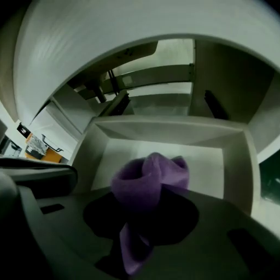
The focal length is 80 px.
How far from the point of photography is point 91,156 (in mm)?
141

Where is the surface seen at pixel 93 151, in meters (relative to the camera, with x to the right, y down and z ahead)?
(-0.088, 0.021, 0.145)

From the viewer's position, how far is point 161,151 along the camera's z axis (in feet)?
0.442

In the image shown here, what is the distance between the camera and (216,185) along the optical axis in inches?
3.24

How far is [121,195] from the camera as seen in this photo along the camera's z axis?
68 millimetres

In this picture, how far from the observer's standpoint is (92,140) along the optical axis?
0.143 meters

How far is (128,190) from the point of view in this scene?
0.218 ft

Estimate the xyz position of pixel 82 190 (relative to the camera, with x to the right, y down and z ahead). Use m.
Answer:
(-0.107, 0.092, 0.122)

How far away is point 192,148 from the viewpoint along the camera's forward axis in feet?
0.397

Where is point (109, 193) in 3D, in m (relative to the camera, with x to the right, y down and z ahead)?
(-0.032, 0.054, 0.073)

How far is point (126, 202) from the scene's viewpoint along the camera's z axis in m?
0.066

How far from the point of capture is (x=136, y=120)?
118 mm
